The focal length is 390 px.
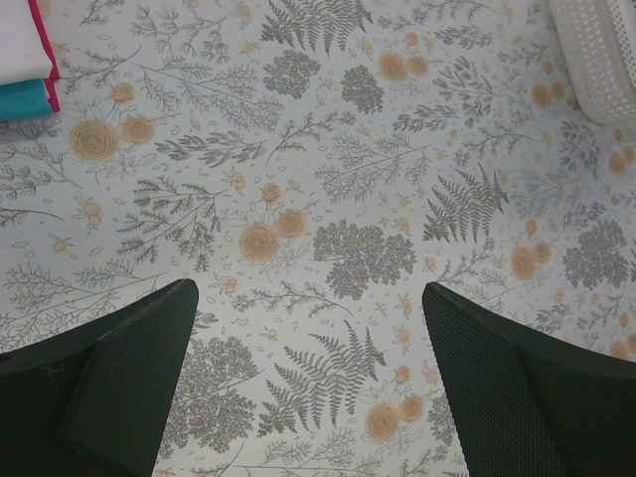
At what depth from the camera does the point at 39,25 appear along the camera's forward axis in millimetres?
344

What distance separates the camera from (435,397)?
45.1 centimetres

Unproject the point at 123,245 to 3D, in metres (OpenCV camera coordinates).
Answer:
(-0.172, 0.004, 0.357)

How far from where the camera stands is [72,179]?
13.75 inches

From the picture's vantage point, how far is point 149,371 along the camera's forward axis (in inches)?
4.28

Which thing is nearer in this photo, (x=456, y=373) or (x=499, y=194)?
(x=456, y=373)

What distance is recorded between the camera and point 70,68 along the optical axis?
0.361 meters

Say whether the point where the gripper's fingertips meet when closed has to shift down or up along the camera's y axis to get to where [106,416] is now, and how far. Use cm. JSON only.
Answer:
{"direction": "down", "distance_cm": 2.1}

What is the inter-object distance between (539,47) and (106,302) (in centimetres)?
69.2

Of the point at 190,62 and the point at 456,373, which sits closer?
the point at 456,373

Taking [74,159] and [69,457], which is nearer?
[69,457]

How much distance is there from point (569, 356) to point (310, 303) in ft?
1.121

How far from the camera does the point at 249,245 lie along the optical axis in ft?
1.306

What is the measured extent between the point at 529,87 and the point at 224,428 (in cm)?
61.5

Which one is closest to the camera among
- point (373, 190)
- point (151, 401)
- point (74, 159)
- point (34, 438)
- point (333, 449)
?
point (34, 438)

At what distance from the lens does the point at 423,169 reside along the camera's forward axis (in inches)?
19.21

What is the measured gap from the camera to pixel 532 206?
0.547m

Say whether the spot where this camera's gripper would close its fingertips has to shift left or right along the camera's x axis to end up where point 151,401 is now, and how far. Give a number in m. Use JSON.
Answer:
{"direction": "left", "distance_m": 0.044}

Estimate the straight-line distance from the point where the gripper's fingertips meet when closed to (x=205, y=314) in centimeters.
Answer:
25.1

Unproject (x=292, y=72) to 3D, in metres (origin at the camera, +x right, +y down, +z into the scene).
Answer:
(-0.020, -0.193, 0.442)

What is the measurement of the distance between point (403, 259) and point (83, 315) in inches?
13.18

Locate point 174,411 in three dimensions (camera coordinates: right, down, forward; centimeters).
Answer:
(-12.4, 15.5, 35.3)

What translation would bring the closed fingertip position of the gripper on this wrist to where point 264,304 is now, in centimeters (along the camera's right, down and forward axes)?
(-4.5, 4.5, 24.6)

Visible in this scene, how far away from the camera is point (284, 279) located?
0.406 meters

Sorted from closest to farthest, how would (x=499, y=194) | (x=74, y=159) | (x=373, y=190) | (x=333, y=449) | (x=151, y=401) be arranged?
(x=151, y=401), (x=74, y=159), (x=333, y=449), (x=373, y=190), (x=499, y=194)

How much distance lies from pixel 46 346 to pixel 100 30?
400 mm

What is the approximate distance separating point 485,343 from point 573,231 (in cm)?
59.0
